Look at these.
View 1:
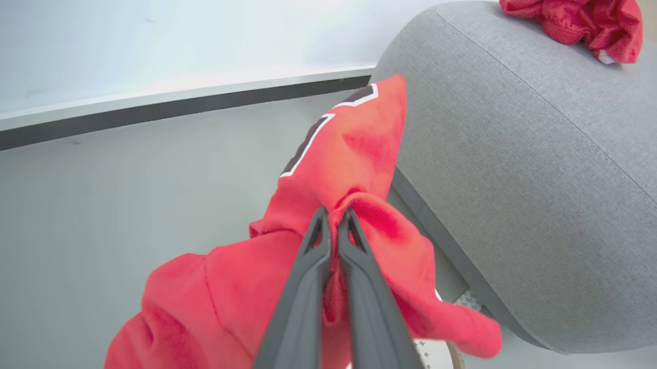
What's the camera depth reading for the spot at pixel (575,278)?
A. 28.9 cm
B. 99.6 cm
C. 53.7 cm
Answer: A
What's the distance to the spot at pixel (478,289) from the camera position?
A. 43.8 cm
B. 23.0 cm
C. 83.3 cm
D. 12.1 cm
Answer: A
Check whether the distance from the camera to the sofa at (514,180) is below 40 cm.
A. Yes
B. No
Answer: A
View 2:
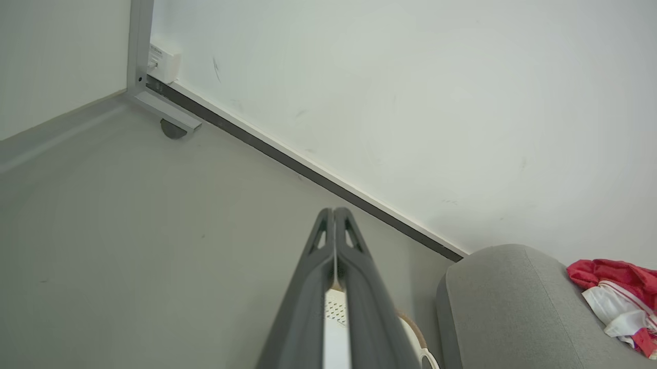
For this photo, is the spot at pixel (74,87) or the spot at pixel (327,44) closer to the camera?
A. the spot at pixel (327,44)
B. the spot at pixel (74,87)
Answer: B
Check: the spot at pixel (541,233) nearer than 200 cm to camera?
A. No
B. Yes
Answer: B
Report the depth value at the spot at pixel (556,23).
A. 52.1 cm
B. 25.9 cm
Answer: A
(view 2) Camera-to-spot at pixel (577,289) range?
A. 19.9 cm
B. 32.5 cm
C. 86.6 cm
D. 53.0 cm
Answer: D
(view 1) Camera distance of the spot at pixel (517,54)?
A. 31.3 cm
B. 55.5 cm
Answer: A
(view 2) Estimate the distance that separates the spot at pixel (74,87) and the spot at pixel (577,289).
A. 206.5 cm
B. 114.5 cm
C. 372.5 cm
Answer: B
